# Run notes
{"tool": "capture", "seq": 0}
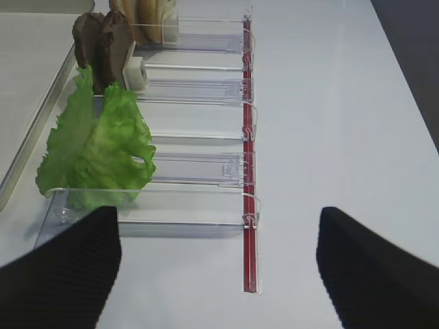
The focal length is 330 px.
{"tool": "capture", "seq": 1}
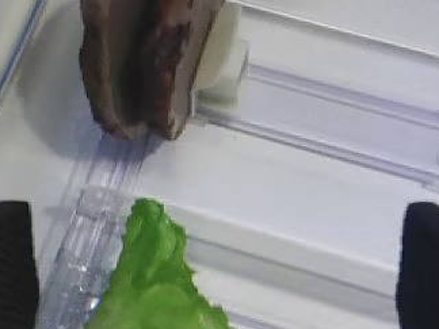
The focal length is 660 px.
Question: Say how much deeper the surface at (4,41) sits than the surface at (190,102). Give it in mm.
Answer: 44 mm

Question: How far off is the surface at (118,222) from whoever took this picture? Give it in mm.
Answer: 295 mm

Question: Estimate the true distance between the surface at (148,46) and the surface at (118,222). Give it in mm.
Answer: 97 mm

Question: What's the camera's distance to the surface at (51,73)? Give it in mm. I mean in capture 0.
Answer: 424 mm

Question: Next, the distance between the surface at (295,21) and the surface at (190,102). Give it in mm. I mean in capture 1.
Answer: 87 mm

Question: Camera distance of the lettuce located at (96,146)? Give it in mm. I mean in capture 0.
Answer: 285 mm

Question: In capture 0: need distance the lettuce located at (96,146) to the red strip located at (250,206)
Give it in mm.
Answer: 148 mm

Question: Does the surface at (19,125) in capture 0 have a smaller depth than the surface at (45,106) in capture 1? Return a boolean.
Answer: False

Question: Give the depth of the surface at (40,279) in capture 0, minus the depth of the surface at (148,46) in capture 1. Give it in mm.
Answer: -154 mm

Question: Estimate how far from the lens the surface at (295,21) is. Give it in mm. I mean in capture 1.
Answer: 324 mm

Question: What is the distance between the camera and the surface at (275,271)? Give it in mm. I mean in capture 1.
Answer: 291 mm

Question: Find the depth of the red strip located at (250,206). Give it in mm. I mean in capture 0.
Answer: 317 mm

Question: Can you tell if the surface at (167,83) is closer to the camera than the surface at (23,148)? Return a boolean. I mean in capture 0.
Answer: False

